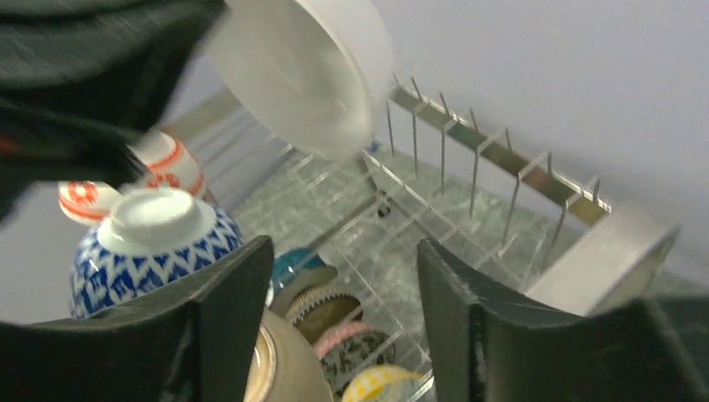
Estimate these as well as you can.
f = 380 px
- far object the blue-and-white zigzag bowl at (148, 242) vs the red-patterned bowl at (161, 162): the red-patterned bowl
- far object the spot at (531, 71) vs the rack at (547, 185): the spot at (531, 71)
- far object the spot at (661, 26) vs the spot at (134, 169): the spot at (661, 26)
